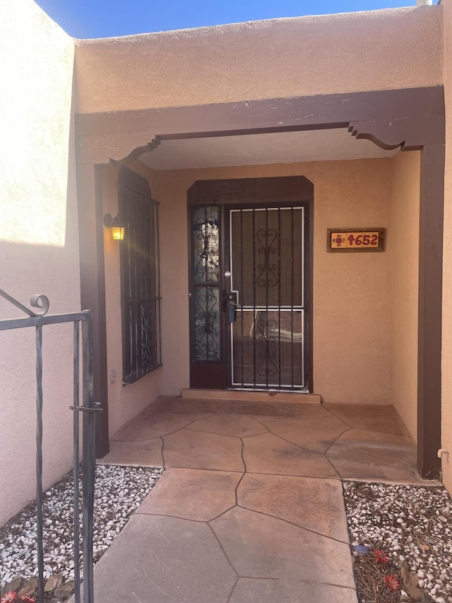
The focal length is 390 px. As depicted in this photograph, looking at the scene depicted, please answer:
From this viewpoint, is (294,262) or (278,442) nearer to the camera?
(278,442)

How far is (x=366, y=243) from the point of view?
4367 millimetres

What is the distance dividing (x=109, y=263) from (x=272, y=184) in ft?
7.01

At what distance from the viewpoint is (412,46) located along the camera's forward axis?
271 centimetres

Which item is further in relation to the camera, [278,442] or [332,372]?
[332,372]

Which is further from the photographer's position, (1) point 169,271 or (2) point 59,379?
(1) point 169,271

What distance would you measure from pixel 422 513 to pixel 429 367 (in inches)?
36.4

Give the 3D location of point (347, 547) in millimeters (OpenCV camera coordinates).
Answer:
(657, 1325, 2088)

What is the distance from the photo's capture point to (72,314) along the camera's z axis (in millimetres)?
1378

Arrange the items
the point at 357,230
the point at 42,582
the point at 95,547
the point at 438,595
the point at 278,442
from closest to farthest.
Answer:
the point at 42,582 → the point at 438,595 → the point at 95,547 → the point at 278,442 → the point at 357,230

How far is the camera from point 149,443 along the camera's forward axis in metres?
3.45

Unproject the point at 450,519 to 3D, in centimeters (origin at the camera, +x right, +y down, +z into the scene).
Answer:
(134, 130, 231)

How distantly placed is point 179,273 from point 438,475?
3308mm

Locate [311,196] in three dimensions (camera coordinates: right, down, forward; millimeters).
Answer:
(988, -1211, 4457)

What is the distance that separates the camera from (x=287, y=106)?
2.85 m

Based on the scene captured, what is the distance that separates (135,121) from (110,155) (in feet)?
1.08

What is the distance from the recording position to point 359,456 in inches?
125

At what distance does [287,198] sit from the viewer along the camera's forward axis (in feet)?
14.7

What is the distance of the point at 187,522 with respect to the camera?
7.55 feet

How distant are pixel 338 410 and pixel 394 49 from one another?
3.37m

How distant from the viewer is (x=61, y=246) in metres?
2.84

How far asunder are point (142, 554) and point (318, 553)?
0.93 m

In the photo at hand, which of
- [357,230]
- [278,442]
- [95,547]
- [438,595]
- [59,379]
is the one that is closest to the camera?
[438,595]
